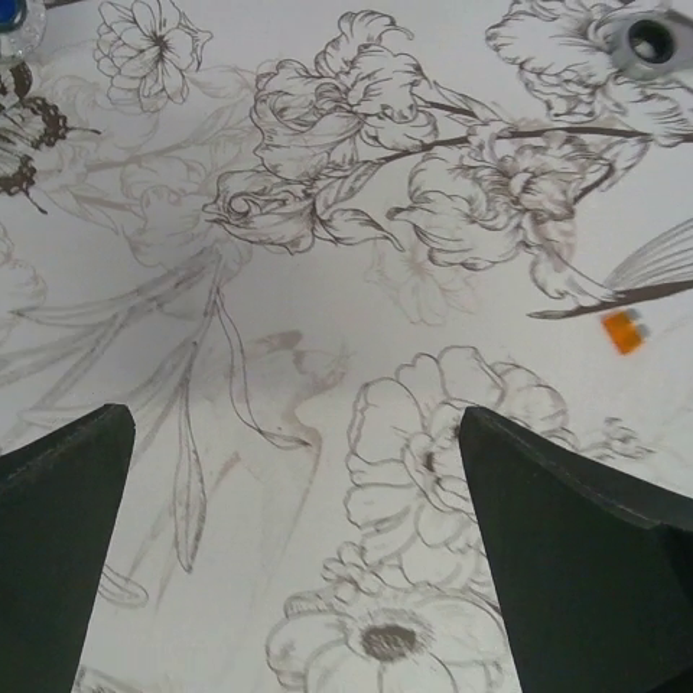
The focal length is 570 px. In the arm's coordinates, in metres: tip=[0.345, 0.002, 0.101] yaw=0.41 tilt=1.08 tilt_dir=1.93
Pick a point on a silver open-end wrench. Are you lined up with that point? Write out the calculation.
Silver open-end wrench: at (654, 46)
Going straight down, the gripper lands at: (265, 434)
Error right in the image ~ 0.198 m
Error up in the image ~ 0.200 m
Image right, in the arm's axes = (cos(yaw), sin(yaw)) = (cos(0.41), sin(0.41)) = (0.917, 0.399)
Image up, in the arm's axes = (-sin(yaw), cos(yaw)) = (-0.399, 0.917)
Move = error right * image right + error up * image up = 0.198 * (0.917, 0.399) + 0.200 * (-0.399, 0.917) = (0.102, 0.262) m
Goal = tip + move = (0.345, 0.002) + (0.102, 0.262) = (0.447, 0.264) m
Distance to move = sqrt(0.102**2 + 0.262**2) = 0.281 m
Lined up (within 0.02 m)? 0.281 >= 0.02, so no
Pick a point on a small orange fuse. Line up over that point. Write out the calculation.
Small orange fuse: at (622, 325)
Going straight down, the gripper lands at: (265, 434)
Error right in the image ~ 0.170 m
Error up in the image ~ 0.053 m
Image right, in the arm's axes = (cos(yaw), sin(yaw)) = (cos(0.41), sin(0.41)) = (0.917, 0.399)
Image up, in the arm's axes = (-sin(yaw), cos(yaw)) = (-0.399, 0.917)
Move = error right * image right + error up * image up = 0.170 * (0.917, 0.399) + 0.053 * (-0.399, 0.917) = (0.135, 0.116) m
Goal = tip + move = (0.345, 0.002) + (0.135, 0.116) = (0.480, 0.118) m
Distance to move = sqrt(0.135**2 + 0.116**2) = 0.178 m
Already lined up (within 0.02 m)? 0.178 >= 0.02, so no
